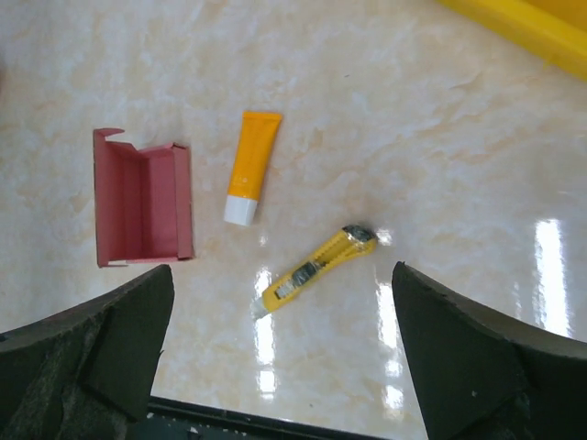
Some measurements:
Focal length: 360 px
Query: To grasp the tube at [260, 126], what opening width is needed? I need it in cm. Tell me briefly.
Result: For the tube at [260, 126], the width is 3.3 centimetres.
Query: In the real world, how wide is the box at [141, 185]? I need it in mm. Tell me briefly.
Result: The box at [141, 185] has a width of 98 millimetres.
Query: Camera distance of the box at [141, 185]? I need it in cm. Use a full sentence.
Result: The estimated depth of the box at [141, 185] from the camera is 42.5 centimetres.
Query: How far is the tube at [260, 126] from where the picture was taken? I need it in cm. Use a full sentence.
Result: Measured from the camera, the tube at [260, 126] is 36.6 centimetres away.
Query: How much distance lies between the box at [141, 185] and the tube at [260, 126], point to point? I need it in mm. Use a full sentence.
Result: A straight line from the box at [141, 185] to the tube at [260, 126] would be 167 millimetres long.
